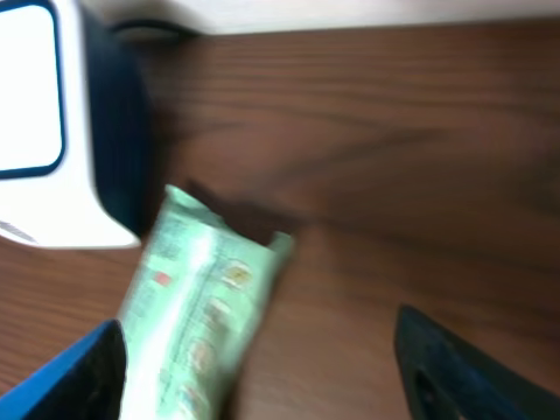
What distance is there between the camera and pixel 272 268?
0.191m

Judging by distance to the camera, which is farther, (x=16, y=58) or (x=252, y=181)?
(x=252, y=181)

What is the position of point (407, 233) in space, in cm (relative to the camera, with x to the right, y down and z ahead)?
(6.0, 1.1, 18.5)

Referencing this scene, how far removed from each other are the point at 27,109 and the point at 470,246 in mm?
207

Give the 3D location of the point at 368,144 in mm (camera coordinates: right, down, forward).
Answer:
(45, -34, 201)

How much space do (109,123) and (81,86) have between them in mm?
24

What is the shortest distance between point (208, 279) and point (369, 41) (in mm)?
157

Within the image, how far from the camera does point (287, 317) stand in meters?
0.187

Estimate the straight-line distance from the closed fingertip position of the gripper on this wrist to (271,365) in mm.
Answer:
97

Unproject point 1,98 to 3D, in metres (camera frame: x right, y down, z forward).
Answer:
(-0.126, -0.051, 0.160)

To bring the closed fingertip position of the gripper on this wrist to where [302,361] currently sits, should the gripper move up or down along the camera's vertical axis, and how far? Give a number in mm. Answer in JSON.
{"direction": "down", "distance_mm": 37}

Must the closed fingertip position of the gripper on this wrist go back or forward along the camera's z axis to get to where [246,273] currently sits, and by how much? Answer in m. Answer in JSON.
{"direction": "forward", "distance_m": 0.089}

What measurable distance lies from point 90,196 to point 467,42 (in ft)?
0.666

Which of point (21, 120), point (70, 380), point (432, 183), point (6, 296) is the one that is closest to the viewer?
point (70, 380)

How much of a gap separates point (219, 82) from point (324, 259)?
0.128 m

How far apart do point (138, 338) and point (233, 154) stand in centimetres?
11.2

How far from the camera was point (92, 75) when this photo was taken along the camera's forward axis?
0.549 feet

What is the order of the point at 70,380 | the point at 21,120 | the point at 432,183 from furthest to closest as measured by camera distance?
the point at 432,183
the point at 21,120
the point at 70,380

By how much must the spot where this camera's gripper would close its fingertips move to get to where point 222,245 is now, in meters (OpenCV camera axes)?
(-0.021, -0.017, 0.092)

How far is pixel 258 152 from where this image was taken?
214 millimetres

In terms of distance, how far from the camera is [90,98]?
163 mm

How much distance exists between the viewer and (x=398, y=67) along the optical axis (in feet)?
0.683

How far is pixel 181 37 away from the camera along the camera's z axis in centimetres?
24.7

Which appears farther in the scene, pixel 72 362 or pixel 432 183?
pixel 432 183

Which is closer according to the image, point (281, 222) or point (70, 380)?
point (70, 380)

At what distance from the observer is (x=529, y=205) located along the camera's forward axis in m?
0.178

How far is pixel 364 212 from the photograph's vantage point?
0.192 metres
